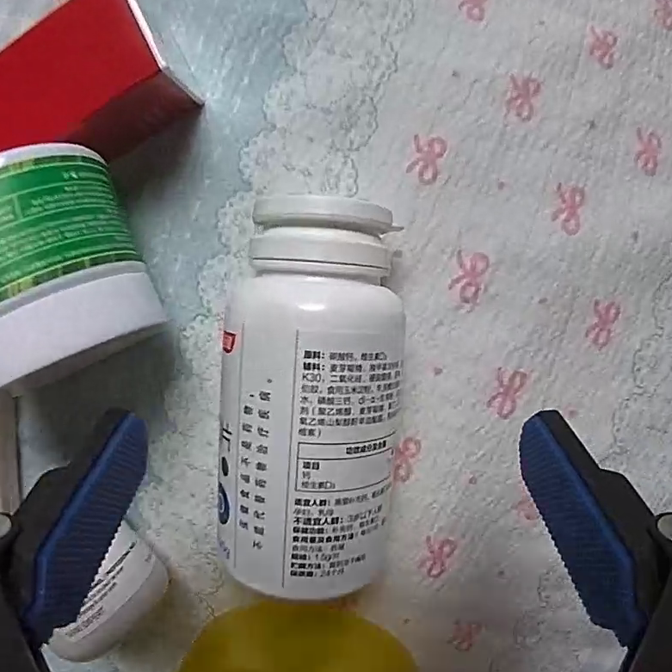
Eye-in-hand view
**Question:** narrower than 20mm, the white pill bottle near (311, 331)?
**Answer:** No

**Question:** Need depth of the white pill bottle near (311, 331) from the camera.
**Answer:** 126mm

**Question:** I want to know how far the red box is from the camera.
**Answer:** 131mm

